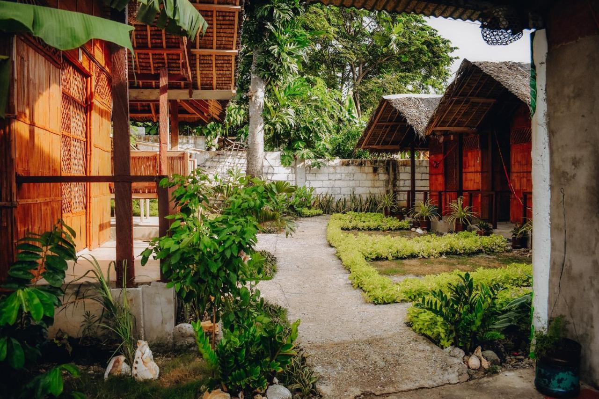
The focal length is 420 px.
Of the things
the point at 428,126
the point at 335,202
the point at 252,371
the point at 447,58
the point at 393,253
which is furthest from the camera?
the point at 447,58

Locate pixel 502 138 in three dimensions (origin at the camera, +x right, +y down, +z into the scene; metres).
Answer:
(5.16, -1.54, 10.62)

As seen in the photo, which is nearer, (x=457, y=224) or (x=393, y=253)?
(x=393, y=253)

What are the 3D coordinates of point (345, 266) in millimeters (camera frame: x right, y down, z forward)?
(761, 1124, 6977)

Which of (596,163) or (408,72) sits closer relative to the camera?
(596,163)

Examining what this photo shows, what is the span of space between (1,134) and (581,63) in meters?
4.27

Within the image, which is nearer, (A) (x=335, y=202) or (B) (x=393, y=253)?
(B) (x=393, y=253)

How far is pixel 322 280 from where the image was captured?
20.5ft

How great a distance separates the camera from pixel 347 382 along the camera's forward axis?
3092 mm

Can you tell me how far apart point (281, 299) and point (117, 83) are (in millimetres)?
3111

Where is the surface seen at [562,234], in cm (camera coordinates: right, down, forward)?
(199, 27, 317)

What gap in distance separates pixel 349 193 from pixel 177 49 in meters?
9.60

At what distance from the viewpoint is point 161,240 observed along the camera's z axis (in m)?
3.12

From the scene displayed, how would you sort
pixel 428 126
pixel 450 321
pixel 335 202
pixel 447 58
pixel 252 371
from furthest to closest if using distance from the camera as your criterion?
pixel 447 58, pixel 335 202, pixel 428 126, pixel 450 321, pixel 252 371

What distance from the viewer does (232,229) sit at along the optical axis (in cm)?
305

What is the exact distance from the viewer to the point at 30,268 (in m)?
2.59

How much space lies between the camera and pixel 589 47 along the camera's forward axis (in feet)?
9.69

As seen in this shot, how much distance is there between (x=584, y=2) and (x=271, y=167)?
11423 millimetres

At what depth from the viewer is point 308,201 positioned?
5227 mm

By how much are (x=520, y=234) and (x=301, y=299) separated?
514 centimetres

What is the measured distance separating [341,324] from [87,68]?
4.37 metres

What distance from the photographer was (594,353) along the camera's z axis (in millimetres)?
2959

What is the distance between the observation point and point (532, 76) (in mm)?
3348
